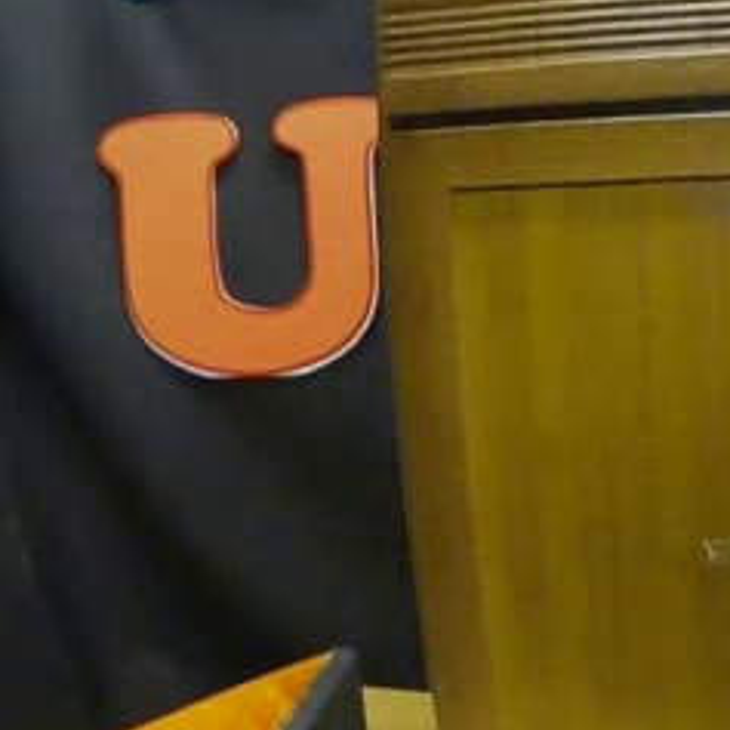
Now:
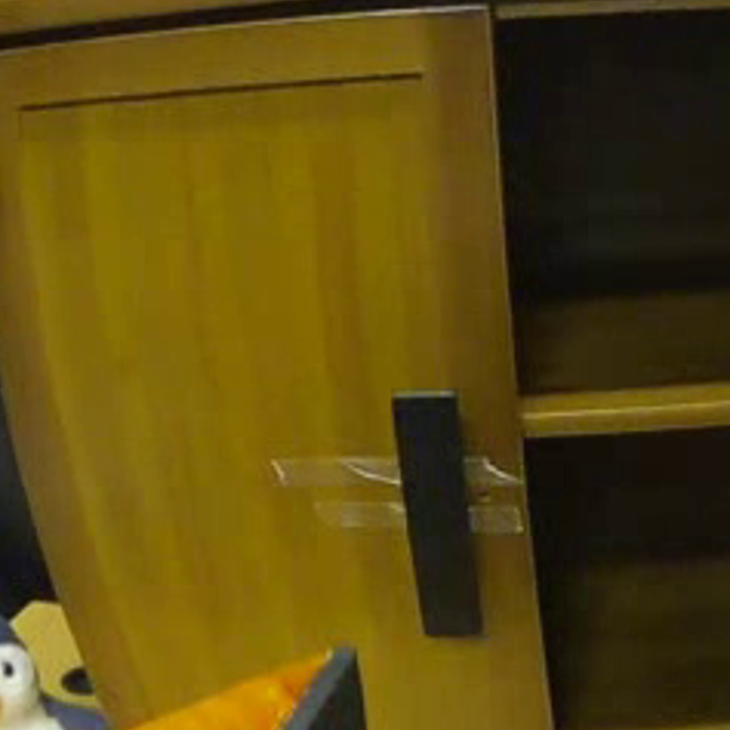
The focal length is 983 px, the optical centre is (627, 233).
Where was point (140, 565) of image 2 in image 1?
[535, 644]
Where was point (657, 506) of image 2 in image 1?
out of view
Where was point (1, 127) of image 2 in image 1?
[430, 207]
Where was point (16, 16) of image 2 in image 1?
[449, 94]
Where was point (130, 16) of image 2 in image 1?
[583, 100]
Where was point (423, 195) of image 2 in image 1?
out of view
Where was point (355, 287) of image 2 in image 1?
out of view
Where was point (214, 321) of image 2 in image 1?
[659, 406]
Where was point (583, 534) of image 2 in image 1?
out of view
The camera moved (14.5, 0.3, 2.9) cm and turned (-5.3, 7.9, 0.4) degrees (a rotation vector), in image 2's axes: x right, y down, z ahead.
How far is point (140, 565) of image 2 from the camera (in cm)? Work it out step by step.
In image 1: (535, 644)
Lens distortion: too large to triangulate
Depth ≈ 45.0 cm
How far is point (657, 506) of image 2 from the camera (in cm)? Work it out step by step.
In image 1: out of view, so can't triangulate
Depth ≈ 80.6 cm
